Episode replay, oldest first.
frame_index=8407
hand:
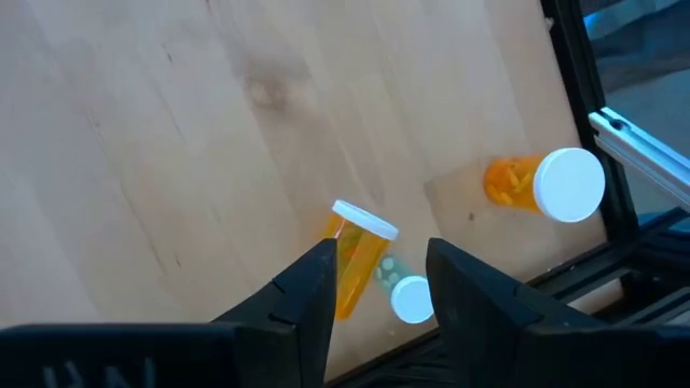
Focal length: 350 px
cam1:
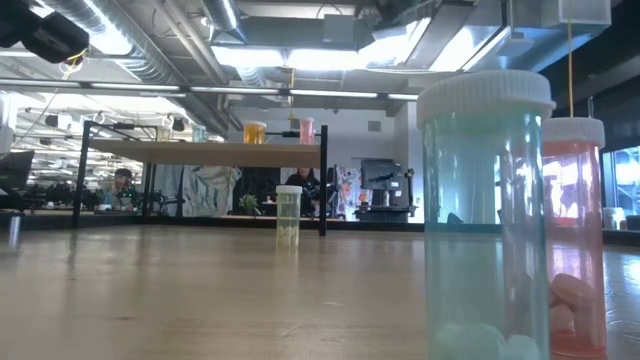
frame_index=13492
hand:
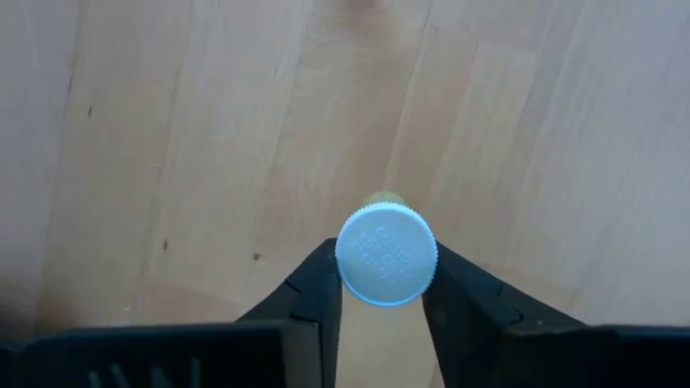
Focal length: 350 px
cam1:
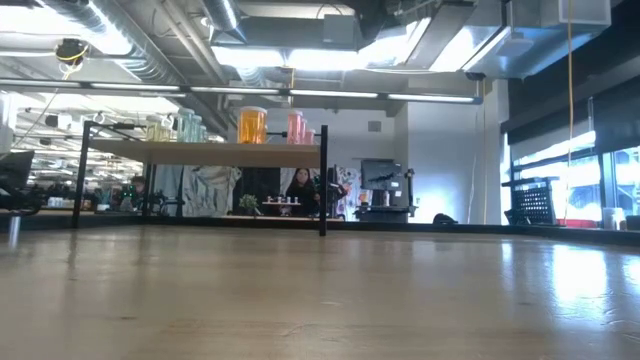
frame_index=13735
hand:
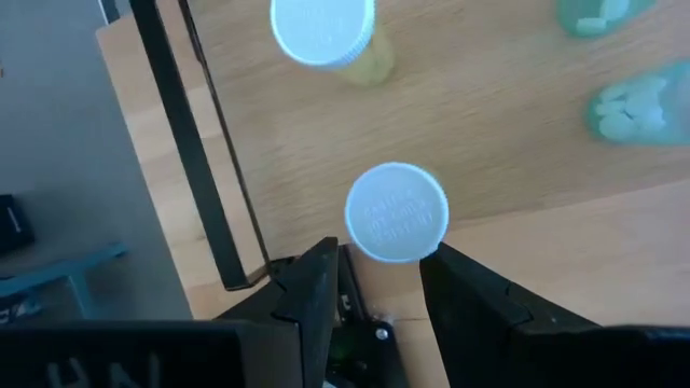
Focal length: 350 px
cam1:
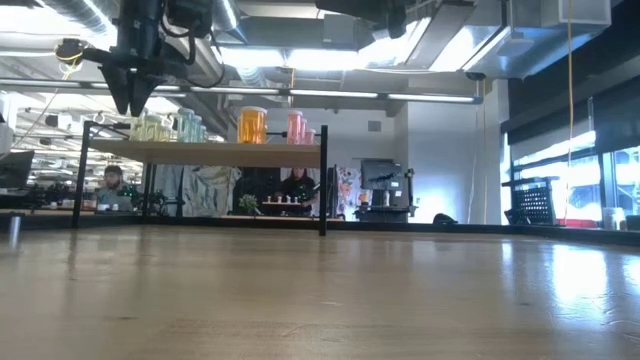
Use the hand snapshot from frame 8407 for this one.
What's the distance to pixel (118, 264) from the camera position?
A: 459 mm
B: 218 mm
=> B
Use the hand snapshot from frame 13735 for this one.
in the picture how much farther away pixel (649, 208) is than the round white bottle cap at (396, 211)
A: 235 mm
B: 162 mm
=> B
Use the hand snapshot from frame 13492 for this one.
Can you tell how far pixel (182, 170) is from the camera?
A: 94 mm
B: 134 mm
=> B
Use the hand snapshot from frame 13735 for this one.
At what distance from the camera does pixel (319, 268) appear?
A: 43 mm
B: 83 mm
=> B
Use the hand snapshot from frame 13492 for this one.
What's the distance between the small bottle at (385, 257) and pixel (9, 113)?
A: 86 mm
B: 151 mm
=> B
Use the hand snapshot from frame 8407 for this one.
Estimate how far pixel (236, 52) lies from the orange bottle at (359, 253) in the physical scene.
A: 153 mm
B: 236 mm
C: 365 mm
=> A
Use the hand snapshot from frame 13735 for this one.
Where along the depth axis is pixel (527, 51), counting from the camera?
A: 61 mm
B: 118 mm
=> B
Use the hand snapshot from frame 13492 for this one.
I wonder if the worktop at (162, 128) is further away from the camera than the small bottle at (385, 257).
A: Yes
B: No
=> A
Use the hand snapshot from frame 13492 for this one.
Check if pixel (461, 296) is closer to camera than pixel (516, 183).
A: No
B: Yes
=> B
